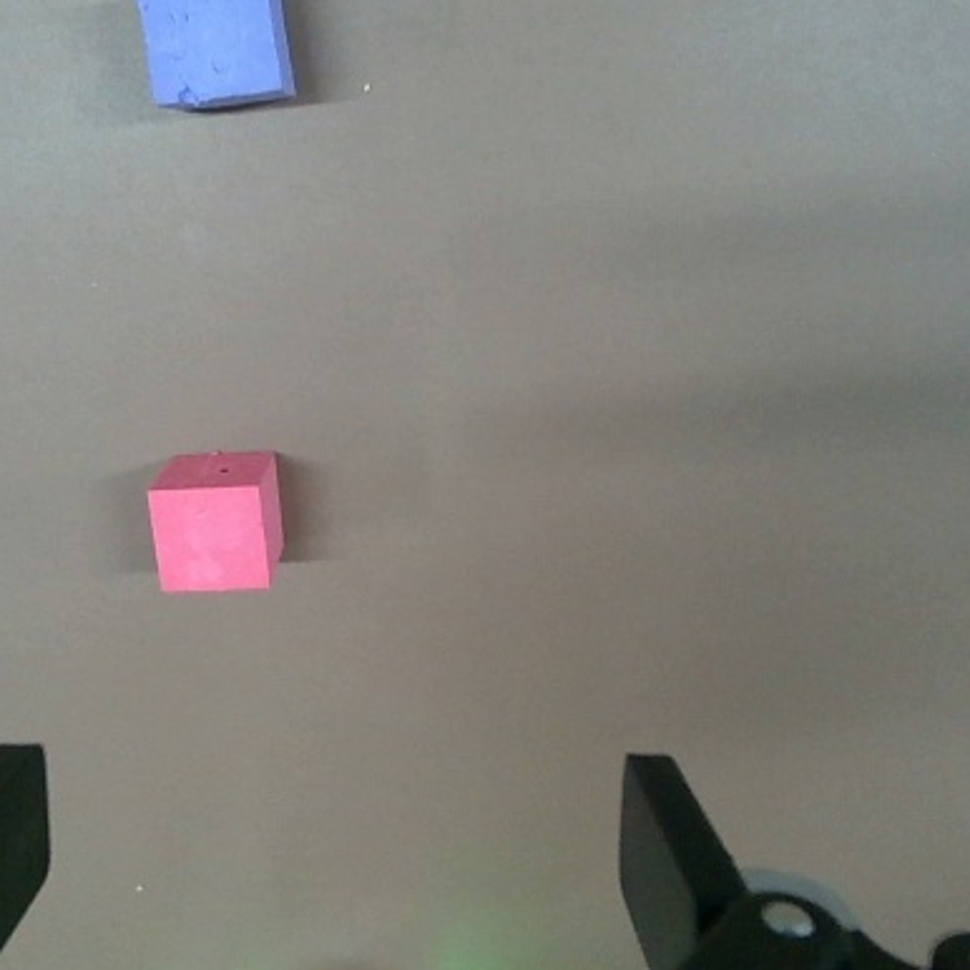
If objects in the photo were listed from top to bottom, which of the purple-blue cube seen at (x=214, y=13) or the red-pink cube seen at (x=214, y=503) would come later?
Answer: the red-pink cube
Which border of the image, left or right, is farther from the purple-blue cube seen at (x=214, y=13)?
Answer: right
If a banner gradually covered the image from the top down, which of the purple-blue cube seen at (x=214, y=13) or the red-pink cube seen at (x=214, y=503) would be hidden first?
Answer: the purple-blue cube
